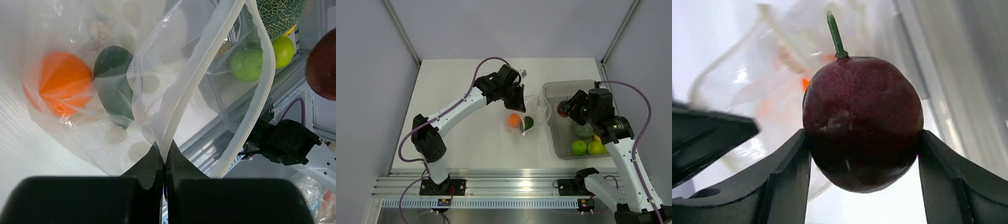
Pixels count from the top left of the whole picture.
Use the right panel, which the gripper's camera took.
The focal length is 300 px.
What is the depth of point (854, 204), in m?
0.474
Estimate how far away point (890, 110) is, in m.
0.123
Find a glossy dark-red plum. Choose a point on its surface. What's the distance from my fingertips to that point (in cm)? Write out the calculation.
Where the fingertips would meet: pixel (865, 135), depth ~ 14.9 cm
Glossy dark-red plum: pixel (862, 124), depth ~ 11.9 cm
Ahead = object depth - fingertip depth = 11.9 - 14.9 = -3.0 cm
Right of the fingertips ~ -0.1 cm
Down from the fingertips ~ -0.8 cm
Total distance = sqrt(ahead**2 + right**2 + down**2) = sqrt((-3.0)**2 + (-0.1)**2 + (-0.8)**2) = 3.1 cm
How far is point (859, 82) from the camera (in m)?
0.125
